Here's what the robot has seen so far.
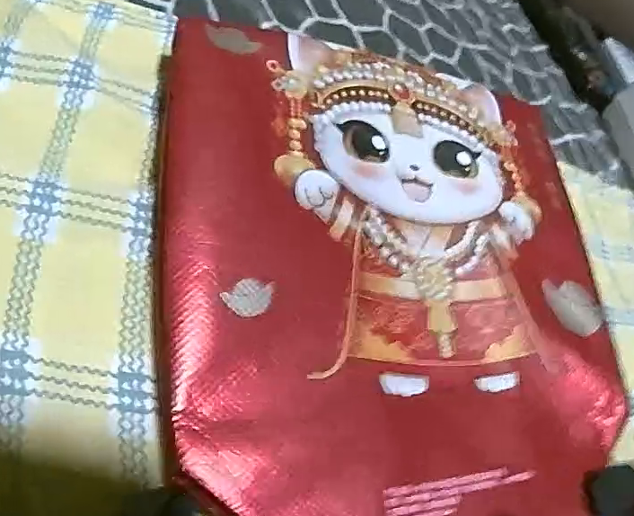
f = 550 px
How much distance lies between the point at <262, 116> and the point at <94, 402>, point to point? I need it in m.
Best guess: 0.086 m.
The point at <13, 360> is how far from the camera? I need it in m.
It's roughly 0.109 m from the lens.
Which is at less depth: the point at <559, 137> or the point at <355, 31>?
The point at <355, 31>, I think.
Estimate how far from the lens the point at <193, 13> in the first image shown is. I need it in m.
Roughly 0.202 m from the viewpoint.
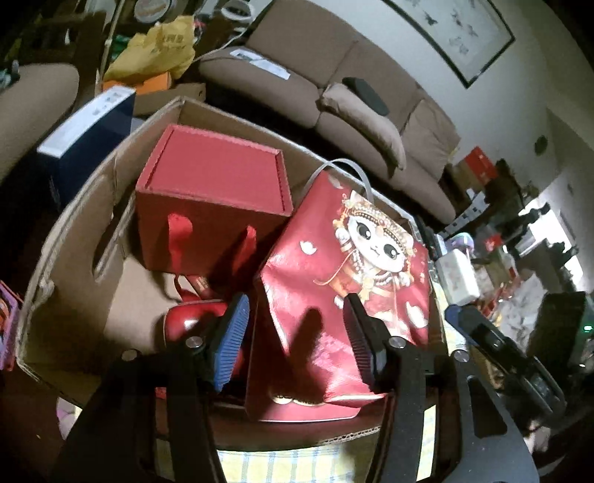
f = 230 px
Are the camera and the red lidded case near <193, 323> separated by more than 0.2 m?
no
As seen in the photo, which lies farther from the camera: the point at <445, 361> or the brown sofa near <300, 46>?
Looks like the brown sofa near <300, 46>.
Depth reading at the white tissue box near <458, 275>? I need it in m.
Estimated at 0.553 m.
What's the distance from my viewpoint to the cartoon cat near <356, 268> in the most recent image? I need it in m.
0.171 m from the camera.
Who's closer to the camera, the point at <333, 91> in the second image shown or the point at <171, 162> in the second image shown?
That's the point at <171, 162> in the second image shown.
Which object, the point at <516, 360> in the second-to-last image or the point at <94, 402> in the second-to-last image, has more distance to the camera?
The point at <516, 360> in the second-to-last image lies farther out.
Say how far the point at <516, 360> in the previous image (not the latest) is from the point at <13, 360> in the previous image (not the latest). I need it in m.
About 0.136 m apart.
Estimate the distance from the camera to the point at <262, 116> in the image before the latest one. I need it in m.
Roughly 0.151 m.
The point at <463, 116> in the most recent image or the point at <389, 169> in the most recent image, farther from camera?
The point at <463, 116> in the most recent image is the more distant one.
